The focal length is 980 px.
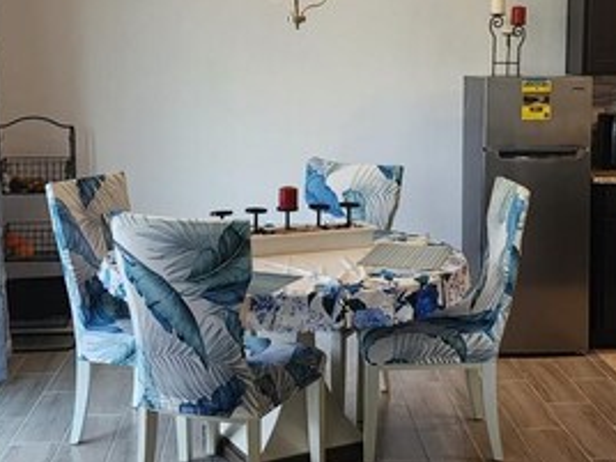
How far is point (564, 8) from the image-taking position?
5.14m

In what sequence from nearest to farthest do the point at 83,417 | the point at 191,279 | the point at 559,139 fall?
the point at 191,279, the point at 83,417, the point at 559,139

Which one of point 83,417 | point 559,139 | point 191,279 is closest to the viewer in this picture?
point 191,279

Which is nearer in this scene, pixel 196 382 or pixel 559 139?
pixel 196 382

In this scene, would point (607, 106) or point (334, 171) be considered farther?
point (607, 106)

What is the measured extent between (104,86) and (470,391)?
2494 millimetres

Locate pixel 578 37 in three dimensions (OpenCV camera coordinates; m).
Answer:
(1.39, -1.00, 4.95)

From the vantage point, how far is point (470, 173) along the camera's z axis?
499 centimetres

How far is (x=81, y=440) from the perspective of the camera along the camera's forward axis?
3.80 metres

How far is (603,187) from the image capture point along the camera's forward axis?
4769 mm

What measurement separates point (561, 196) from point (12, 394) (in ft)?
8.70

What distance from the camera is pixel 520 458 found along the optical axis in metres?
3.62

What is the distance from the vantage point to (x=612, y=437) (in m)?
3.80

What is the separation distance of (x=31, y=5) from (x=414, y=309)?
2.98 meters

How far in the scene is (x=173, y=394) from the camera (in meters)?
3.06

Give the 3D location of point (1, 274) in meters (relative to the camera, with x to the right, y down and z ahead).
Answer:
(-1.36, 0.19, 4.50)

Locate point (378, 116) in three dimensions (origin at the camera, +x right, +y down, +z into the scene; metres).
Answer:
(0.38, -0.62, 5.21)

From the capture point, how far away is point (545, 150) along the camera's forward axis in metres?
4.68

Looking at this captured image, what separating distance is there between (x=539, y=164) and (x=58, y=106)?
2473 mm

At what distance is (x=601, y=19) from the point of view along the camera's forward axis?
4830 mm

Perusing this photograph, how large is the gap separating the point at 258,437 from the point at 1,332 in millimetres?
1872

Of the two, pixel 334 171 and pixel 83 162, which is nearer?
pixel 334 171

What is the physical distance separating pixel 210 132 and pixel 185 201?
0.39 meters
